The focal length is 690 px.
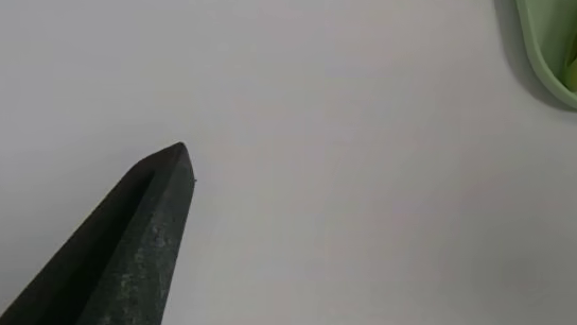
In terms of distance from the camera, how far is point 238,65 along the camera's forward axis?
0.291 metres

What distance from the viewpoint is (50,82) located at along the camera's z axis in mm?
280

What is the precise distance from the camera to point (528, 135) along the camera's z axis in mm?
303

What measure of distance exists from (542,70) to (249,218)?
14.5cm

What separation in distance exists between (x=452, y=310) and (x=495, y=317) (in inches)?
0.79

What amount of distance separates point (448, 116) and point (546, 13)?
0.244ft

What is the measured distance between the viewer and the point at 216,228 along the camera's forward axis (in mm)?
275

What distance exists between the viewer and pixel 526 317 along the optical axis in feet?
0.932

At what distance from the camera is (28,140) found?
27.4 centimetres

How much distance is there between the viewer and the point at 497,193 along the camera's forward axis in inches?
11.60

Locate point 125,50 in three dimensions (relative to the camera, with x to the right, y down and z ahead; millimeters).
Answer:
(-63, -44, 286)

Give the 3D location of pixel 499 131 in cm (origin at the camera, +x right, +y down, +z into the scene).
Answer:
(9.6, -1.4, 30.1)

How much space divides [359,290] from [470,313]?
50 mm

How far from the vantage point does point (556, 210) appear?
297 mm

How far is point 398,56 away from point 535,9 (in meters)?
0.074

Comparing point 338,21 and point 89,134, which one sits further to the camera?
point 338,21

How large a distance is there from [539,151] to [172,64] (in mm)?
165

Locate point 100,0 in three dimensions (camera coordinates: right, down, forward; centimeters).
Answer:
(-7.4, -6.5, 28.9)

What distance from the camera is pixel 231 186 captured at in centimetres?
28.0
